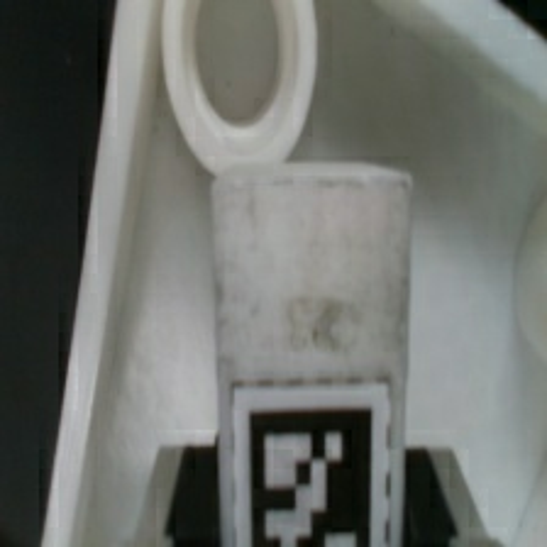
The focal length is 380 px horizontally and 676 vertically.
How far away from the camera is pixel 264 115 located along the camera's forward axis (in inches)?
4.04

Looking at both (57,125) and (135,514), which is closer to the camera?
(57,125)

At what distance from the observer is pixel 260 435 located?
2.58 inches

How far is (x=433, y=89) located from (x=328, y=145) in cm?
3.2

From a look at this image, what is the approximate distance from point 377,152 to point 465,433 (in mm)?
68

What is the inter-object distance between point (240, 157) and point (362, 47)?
0.04 metres

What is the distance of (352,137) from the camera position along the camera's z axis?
0.377 feet

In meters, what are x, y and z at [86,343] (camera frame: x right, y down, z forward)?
(-0.044, 0.010, 0.089)

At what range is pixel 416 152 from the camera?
0.386 feet

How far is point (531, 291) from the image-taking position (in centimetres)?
12.2

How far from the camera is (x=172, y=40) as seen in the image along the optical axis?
81 mm

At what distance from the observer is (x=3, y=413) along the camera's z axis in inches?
4.73

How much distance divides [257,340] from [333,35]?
0.07m

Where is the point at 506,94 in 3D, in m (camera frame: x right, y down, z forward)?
(0.068, -0.029, 0.114)

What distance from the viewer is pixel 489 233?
12.5 centimetres

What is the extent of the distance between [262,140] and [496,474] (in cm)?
11.5

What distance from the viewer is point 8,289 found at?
4.47 inches

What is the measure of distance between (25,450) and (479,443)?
0.505ft

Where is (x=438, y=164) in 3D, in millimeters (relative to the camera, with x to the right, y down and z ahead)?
(49, -18, 119)
